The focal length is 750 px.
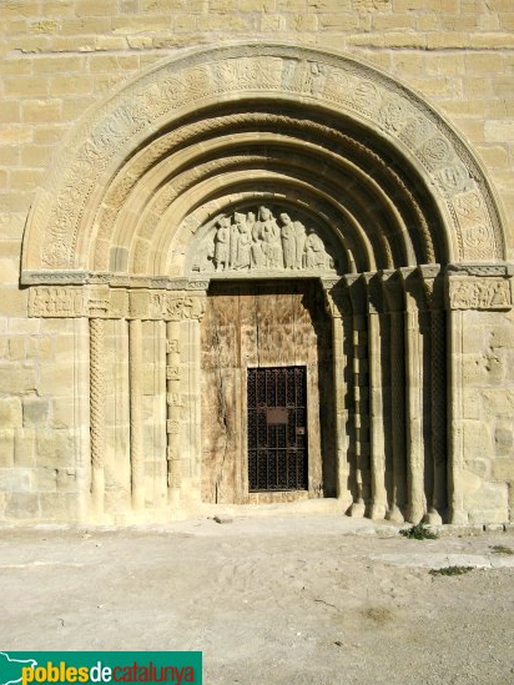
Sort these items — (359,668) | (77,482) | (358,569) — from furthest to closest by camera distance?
(77,482)
(358,569)
(359,668)

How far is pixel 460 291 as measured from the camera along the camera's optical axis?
7.01 metres

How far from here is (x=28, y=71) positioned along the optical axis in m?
7.13

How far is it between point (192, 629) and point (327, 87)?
4945 mm

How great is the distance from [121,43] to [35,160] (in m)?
1.39

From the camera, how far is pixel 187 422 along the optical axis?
784cm

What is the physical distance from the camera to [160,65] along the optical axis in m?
7.06

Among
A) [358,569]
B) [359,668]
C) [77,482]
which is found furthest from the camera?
[77,482]

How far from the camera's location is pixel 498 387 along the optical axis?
7.07m

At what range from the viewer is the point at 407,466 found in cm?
737

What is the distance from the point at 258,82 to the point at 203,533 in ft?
14.1

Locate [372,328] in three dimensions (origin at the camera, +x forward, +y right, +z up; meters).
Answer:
(7.63, 1.17, 0.14)

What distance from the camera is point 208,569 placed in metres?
5.95

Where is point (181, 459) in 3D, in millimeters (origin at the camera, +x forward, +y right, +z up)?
(7795, -782, -1215)

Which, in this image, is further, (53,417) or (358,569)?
(53,417)

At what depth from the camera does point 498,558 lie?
20.0ft

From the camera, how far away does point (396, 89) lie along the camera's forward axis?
278 inches

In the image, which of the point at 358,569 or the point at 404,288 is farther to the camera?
the point at 404,288

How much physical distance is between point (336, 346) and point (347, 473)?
134 cm

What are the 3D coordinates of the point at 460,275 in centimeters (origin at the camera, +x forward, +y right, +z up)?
(700, 190, 63)

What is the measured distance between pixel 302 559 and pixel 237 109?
13.9 feet

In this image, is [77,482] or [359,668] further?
[77,482]

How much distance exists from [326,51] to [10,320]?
391 centimetres
